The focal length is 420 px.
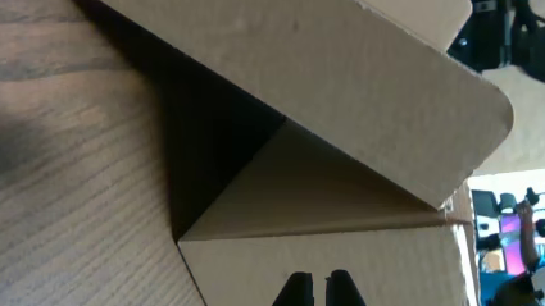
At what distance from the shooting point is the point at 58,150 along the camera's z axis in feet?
0.413

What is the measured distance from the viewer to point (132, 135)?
15.2 centimetres

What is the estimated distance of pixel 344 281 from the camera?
3.42 inches

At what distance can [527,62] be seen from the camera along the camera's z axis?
0.381m

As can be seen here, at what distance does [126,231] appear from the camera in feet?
0.471

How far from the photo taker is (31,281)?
0.375 feet

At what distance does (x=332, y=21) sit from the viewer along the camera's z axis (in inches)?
3.91

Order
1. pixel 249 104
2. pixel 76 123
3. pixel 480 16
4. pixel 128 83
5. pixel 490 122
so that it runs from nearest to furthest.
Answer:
1. pixel 490 122
2. pixel 76 123
3. pixel 128 83
4. pixel 249 104
5. pixel 480 16

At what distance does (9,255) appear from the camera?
0.110m

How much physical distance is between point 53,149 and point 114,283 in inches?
1.80

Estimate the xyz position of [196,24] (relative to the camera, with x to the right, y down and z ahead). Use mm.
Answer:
(-20, -34, 114)

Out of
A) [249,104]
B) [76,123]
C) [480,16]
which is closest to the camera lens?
[76,123]

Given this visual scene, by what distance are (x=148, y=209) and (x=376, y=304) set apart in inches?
3.37

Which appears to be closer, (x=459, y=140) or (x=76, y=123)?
(x=459, y=140)

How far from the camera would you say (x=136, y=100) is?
0.511ft

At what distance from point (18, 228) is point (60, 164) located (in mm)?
21

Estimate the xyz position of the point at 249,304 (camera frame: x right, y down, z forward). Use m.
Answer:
(-0.008, 0.058, 0.162)

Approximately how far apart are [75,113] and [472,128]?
0.374ft

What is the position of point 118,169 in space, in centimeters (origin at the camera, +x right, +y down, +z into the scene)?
(-5.0, 0.5, 14.4)

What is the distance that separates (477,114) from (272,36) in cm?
5.5

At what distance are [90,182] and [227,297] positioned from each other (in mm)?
68

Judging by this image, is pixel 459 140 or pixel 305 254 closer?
pixel 459 140

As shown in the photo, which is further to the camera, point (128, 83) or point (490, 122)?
point (128, 83)
